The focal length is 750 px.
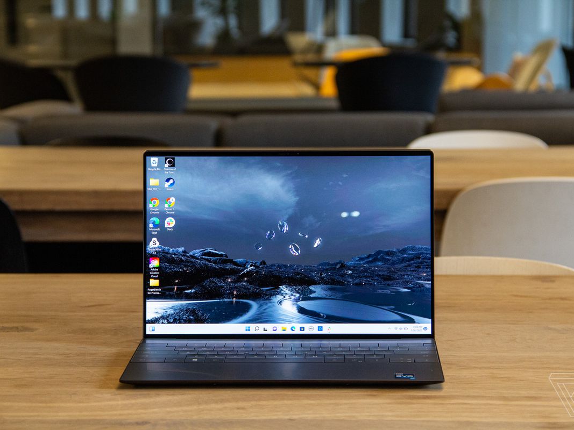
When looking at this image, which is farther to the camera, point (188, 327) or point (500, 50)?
point (500, 50)

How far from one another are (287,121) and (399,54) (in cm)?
189

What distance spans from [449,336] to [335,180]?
22 centimetres

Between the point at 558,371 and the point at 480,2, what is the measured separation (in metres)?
7.92

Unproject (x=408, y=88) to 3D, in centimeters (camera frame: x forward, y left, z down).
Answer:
(456, -74, -77)

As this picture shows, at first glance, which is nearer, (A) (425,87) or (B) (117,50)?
(A) (425,87)

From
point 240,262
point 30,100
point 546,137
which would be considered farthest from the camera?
point 30,100

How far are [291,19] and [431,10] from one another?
4.95 feet

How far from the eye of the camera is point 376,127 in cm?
303

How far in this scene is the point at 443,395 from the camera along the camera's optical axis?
27.6 inches

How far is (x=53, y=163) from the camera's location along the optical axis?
2.08 m

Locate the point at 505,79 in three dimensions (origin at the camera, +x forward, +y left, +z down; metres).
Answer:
(6.77, -1.99, -1.23)

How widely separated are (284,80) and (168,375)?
302 inches

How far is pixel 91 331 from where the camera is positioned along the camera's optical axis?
0.87 meters

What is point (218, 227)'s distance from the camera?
800 millimetres

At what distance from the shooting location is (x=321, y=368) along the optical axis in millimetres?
743

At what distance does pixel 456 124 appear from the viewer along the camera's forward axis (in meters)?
2.99

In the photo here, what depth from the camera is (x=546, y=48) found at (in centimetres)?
610

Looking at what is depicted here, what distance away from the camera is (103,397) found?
0.70 meters

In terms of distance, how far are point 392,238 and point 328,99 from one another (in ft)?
23.4

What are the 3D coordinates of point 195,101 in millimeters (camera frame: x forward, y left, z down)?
(8036, 981, -1216)

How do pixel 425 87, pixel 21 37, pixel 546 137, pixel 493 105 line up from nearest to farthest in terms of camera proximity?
1. pixel 546 137
2. pixel 493 105
3. pixel 425 87
4. pixel 21 37

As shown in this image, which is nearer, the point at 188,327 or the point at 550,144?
the point at 188,327
